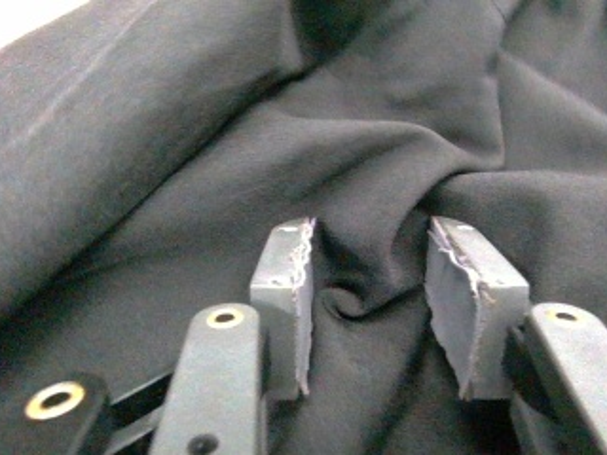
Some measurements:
The distance from the camera to point (585, 237) is 4.3 inches.
The segment joining point (346, 148) and point (33, 382) has a length of 3.9 inches.
Point (33, 382) lies at roughly 3.9 inches from the camera.
Going straight from point (143, 217) to point (234, 215) covers 1.0 inches.
